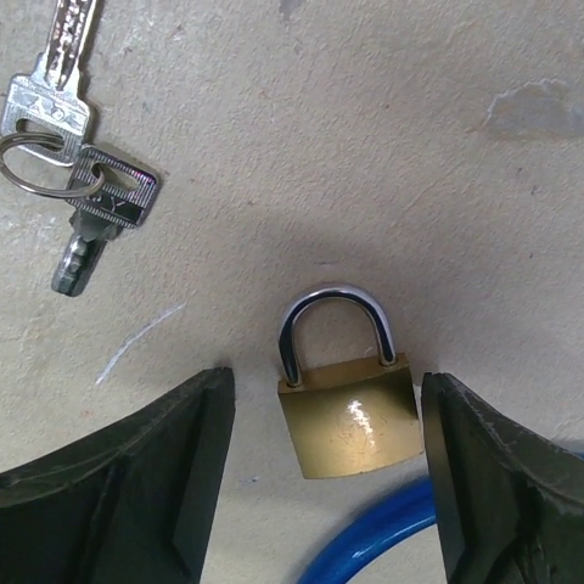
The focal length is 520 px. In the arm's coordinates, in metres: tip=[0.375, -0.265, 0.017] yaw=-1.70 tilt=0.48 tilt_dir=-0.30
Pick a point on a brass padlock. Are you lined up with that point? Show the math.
Brass padlock: pixel (348, 400)
Spot straight below the gripper: (326, 382)
Error right in the image: about 0.006 m
Error up in the image: about -0.002 m
Image right, in the arm's axes = (cos(yaw), sin(yaw)) = (cos(-1.70), sin(-1.70)) = (-0.129, -0.992)
Image up, in the arm's axes = (-sin(yaw), cos(yaw)) = (0.992, -0.129)
Move = error right * image right + error up * image up = 0.006 * (-0.129, -0.992) + (-0.002) * (0.992, -0.129) = (-0.003, -0.006) m
New position = tip + move = (0.375, -0.265) + (-0.003, -0.006) = (0.372, -0.271) m
Length of the move = sqrt((-0.003)^2 + (-0.006)^2) = 0.007 m
Lined up (within 0.02 m)? 0.007 < 0.02, so yes
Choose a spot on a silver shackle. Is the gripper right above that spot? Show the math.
Silver shackle: pixel (330, 291)
Spot straight below the gripper: (326, 382)
Error right in the image: about 0.002 m
Error up in the image: about 0.026 m
Image right, in the arm's axes = (cos(yaw), sin(yaw)) = (cos(-1.70), sin(-1.70)) = (-0.129, -0.992)
Image up, in the arm's axes = (-sin(yaw), cos(yaw)) = (0.992, -0.129)
Move = error right * image right + error up * image up = 0.002 * (-0.129, -0.992) + 0.026 * (0.992, -0.129) = (0.026, -0.005) m
New position = tip + move = (0.375, -0.265) + (0.026, -0.005) = (0.401, -0.270) m
Length of the move = sqrt(0.026^2 + (-0.005)^2) = 0.026 m
Lined up (within 0.02 m)? 0.026 >= 0.02, so no
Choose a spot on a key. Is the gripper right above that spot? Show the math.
Key: pixel (44, 96)
Spot straight below the gripper: (326, 382)
Error right in the image: about -0.061 m
Error up in the image: about 0.076 m
Image right, in the arm's axes = (cos(yaw), sin(yaw)) = (cos(-1.70), sin(-1.70)) = (-0.129, -0.992)
Image up, in the arm's axes = (-sin(yaw), cos(yaw)) = (0.992, -0.129)
Move = error right * image right + error up * image up = -0.061 * (-0.129, -0.992) + 0.076 * (0.992, -0.129) = (0.083, 0.051) m
New position = tip + move = (0.375, -0.265) + (0.083, 0.051) = (0.458, -0.214) m
Length of the move = sqrt(0.083^2 + 0.051^2) = 0.097 m
Lined up (within 0.02 m)? 0.097 >= 0.02, so no
